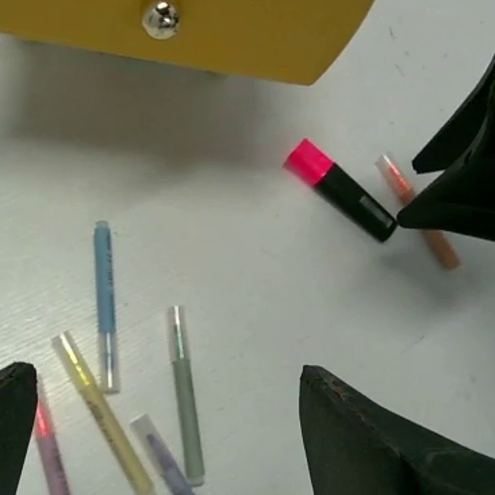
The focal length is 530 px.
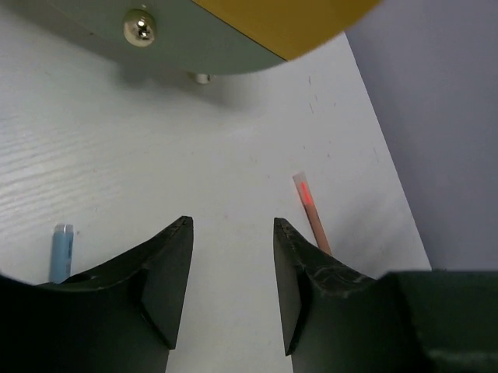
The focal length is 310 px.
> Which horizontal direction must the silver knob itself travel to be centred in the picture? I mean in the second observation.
right
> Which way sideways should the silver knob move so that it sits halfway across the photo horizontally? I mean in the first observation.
right
